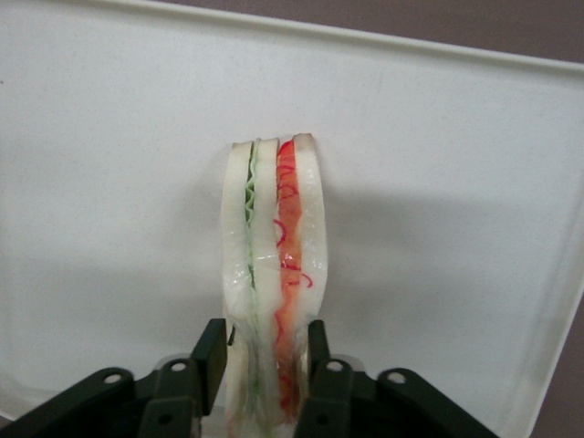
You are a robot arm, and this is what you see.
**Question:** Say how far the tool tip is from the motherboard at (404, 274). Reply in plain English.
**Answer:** I can't see the motherboard here.

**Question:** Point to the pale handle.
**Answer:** I can't answer that: there isn't a pale handle in the photo.

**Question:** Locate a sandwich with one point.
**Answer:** (272, 273)

